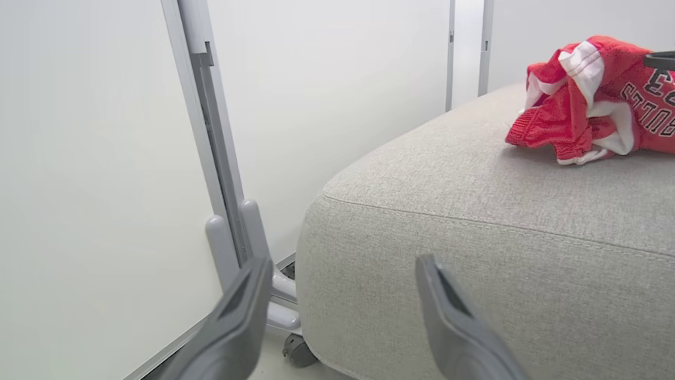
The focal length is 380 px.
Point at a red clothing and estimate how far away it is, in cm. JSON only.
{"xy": [628, 108], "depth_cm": 31.8}
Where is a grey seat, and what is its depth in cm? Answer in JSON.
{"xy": [649, 264], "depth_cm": 26.5}
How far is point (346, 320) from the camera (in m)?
0.43
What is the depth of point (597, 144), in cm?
34.4
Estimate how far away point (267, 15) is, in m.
0.65
